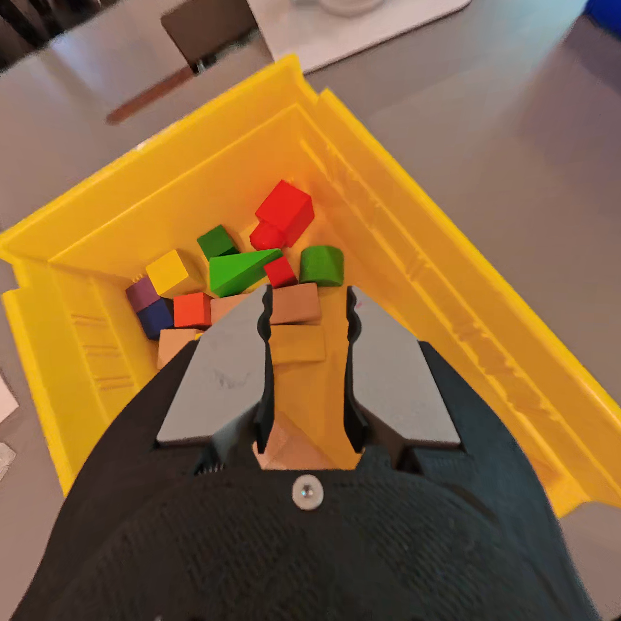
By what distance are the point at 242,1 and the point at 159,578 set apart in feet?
1.638

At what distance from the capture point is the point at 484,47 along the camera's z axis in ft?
0.856

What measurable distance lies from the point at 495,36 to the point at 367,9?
5.32 inches

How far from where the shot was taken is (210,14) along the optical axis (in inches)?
12.44

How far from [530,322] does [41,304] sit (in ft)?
0.835

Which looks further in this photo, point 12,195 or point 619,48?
point 12,195

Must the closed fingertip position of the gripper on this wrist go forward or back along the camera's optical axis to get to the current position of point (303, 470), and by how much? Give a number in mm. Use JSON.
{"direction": "back", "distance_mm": 100}

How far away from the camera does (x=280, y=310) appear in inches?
8.26

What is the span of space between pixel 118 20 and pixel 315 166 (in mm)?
383

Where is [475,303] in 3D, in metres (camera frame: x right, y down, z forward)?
(0.084, -0.004, 0.132)

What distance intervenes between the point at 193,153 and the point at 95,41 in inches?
13.74

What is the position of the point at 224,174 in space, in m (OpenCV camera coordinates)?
(-0.062, -0.099, 0.190)

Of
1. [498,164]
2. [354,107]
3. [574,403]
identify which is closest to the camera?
[574,403]

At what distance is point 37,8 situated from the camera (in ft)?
4.818

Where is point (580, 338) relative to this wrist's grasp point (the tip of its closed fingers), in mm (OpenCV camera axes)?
(205, 36, 45)

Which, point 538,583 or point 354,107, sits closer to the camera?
point 538,583

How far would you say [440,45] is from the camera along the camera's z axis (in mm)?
268

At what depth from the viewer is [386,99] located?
0.262 m

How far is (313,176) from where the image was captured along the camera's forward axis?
0.214m

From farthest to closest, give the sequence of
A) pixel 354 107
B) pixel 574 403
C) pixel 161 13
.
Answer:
pixel 161 13 → pixel 354 107 → pixel 574 403

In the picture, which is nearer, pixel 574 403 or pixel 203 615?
pixel 203 615

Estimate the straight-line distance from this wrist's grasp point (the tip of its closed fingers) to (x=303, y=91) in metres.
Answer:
0.121

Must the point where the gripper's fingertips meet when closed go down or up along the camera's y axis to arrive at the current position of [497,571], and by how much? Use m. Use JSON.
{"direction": "down", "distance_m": 0.055}

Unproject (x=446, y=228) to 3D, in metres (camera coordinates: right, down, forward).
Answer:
(0.064, -0.039, 0.123)

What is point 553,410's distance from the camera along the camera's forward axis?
0.406 feet

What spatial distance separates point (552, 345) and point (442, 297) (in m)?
0.055

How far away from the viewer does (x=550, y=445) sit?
14.0cm
